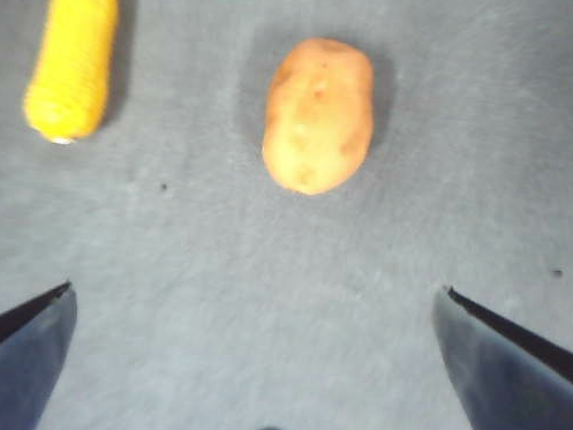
Which lies at a shorter distance from the camera: pixel (x=143, y=186) or the brown-orange potato at (x=318, y=114)?
Of pixel (x=143, y=186) and the brown-orange potato at (x=318, y=114), the shallower in depth is the brown-orange potato at (x=318, y=114).
The yellow corn cob at (x=72, y=46) or pixel (x=515, y=429): which one is nearer the camera?
Between the yellow corn cob at (x=72, y=46) and pixel (x=515, y=429), the one closer to the camera is pixel (x=515, y=429).
Pixel (x=317, y=256) — depth? Give it in cm.
The image puts pixel (x=317, y=256) at a depth of 33.2 cm.
Please tell me the depth of pixel (x=81, y=123) as seen from the camera. Give it in cm.
Pixel (x=81, y=123) sits 32.4 cm from the camera.
Compute the depth of pixel (x=525, y=294) in camera coordinates. Give it in cm.
The depth of pixel (x=525, y=294) is 31.8 cm.
Does pixel (x=548, y=163) lie beyond 25 cm of the camera?
Yep
